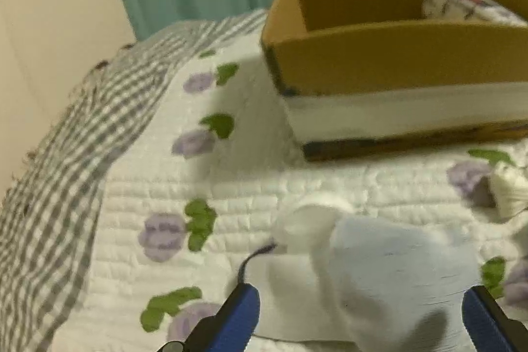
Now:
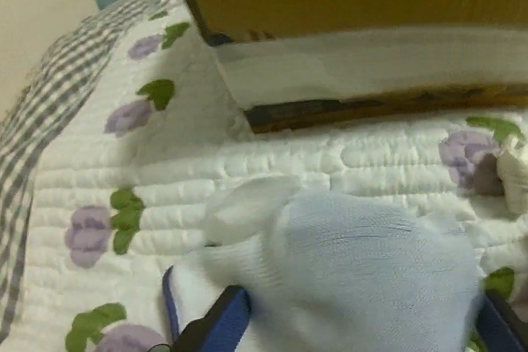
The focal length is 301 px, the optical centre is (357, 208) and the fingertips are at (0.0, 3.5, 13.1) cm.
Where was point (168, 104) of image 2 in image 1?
[230, 134]
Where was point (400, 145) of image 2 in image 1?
[419, 172]
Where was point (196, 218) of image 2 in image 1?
[262, 223]
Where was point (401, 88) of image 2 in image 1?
[419, 130]
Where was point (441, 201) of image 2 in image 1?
[449, 209]
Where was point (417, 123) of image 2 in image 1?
[432, 155]
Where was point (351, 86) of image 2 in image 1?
[383, 129]
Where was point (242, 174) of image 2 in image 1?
[301, 192]
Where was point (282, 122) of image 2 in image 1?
[329, 154]
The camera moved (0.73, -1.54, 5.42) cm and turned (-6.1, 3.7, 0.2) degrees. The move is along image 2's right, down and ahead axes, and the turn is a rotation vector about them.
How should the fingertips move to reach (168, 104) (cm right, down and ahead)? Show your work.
Match in image 1: (230, 134)
Lens distortion: too large to triangulate
Estimated depth ≈ 17.9 cm
Right of the camera ≈ -13.8 cm
Down from the camera ≈ -7.7 cm
Offset = (right, down, depth) - fingertips = (-13.8, -7.7, 17.9) - (0.0, 3.5, 13.1) = (-13.8, -11.2, 4.8) cm
Between the fingers? no
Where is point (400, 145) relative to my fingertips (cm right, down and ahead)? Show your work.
Match in image 1: (419, 172)
Lens distortion: small
Corrected for the turn = (419, 172) rotated by (6.1, -3.7, -0.2) degrees = (400, 139)
Shift in y = 139 - 145 = -6 px, too small to triangulate
Estimated depth ≈ 15.1 cm
Right of the camera = (x - centre x) · depth / focal length = (400 - 357) · 15.1 / 301 = 2.2 cm
Down from the camera = (y - centre y) · depth / focal length = (145 - 208) · 15.1 / 301 = -3.2 cm
Offset = (right, down, depth) - fingertips = (2.2, -3.2, 15.1) - (0.0, 3.5, 13.1) = (2.2, -6.7, 2.0) cm
Between the fingers? no
